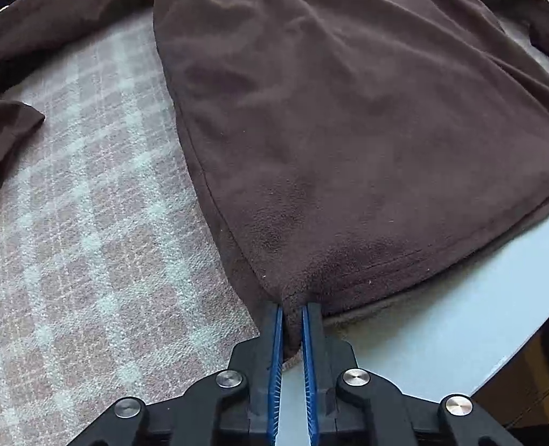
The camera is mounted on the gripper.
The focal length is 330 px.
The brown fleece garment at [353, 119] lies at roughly 20.4 cm from the camera.
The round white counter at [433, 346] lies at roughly 16.7 cm from the camera.
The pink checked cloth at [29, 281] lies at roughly 16.2 cm from the camera.
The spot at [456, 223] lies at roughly 18.3 cm from the camera.
